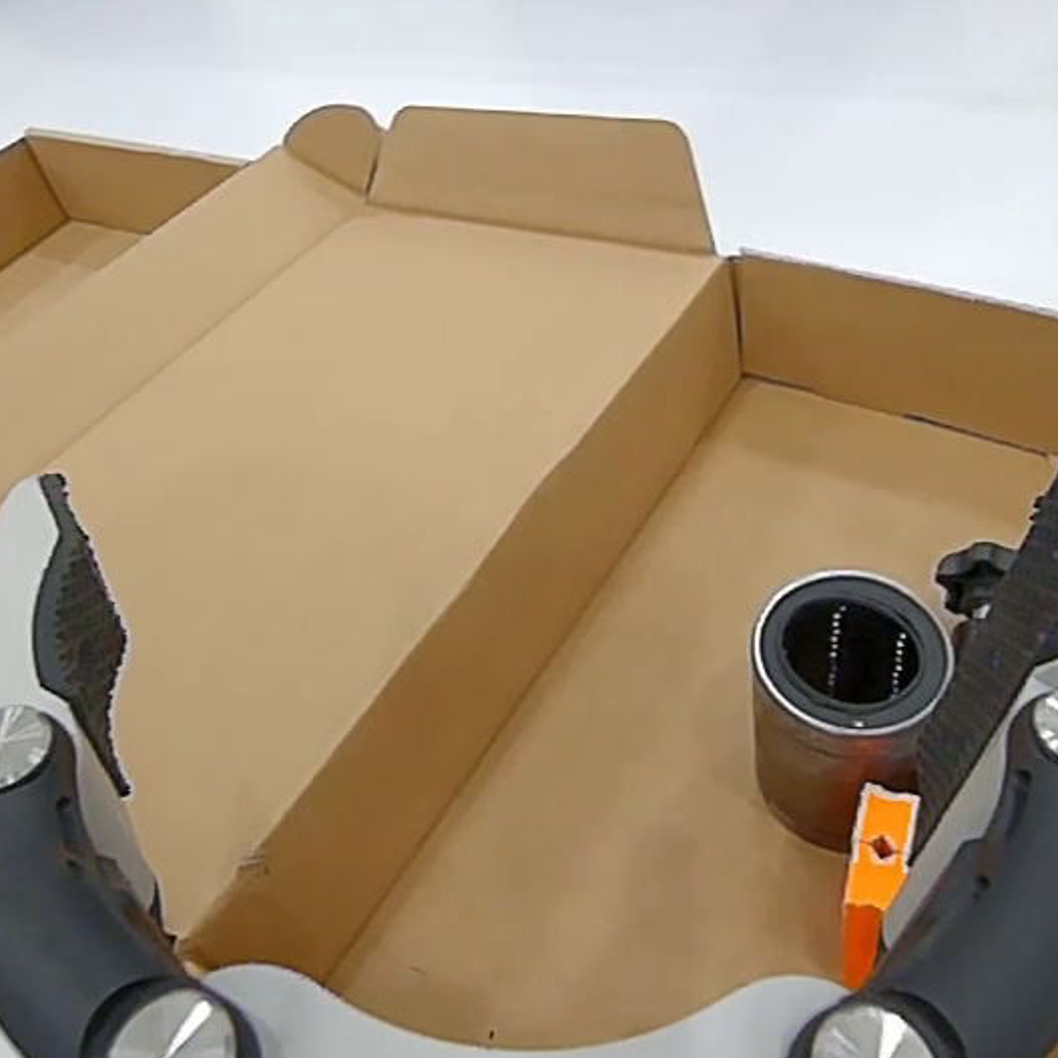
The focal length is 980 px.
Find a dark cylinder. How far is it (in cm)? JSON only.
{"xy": [842, 709], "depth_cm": 24.3}
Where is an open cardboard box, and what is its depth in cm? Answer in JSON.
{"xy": [1020, 370], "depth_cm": 35.7}
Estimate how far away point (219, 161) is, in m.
0.545
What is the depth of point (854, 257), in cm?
152.6
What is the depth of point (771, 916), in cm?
27.7
